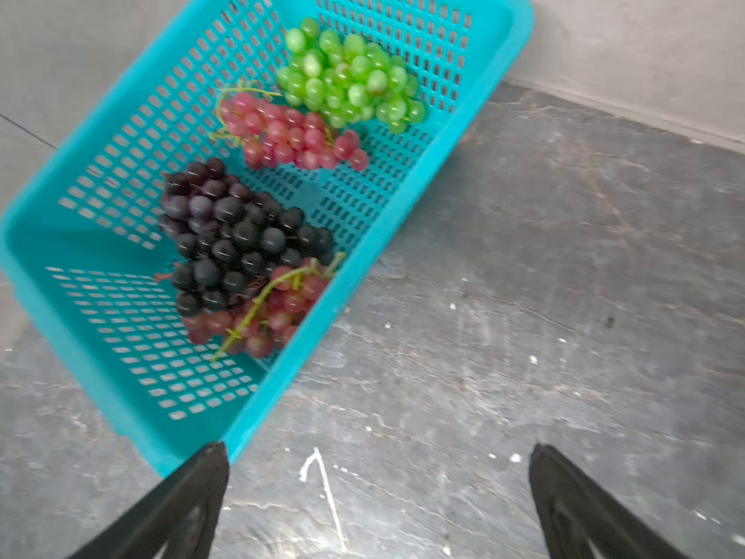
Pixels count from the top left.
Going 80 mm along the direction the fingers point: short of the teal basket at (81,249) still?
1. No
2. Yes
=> 2.
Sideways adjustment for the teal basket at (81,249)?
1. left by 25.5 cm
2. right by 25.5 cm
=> 1.
